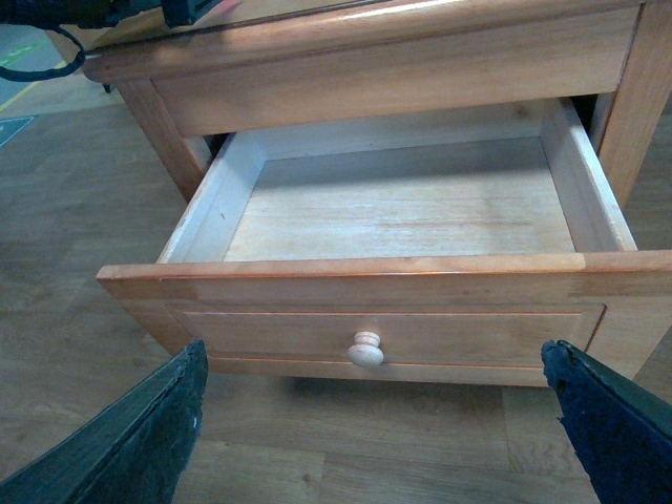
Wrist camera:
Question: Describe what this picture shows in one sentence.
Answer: An empty wooden drawer with a pale interior is pulled open from a wooden piece of furniture above a wood-look floor.

Question: Estimate how much forward motion is left before the fingertips come level with the top drawer at (347, 268).
Answer: 13.8 centimetres.

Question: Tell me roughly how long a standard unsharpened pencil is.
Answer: A standard unsharpened pencil is about 19 centimetres long.

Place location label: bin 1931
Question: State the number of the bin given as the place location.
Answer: Bin 1931

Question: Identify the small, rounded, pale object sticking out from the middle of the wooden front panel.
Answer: It is a knob for pulling.

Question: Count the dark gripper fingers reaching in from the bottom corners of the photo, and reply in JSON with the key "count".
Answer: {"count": 2}

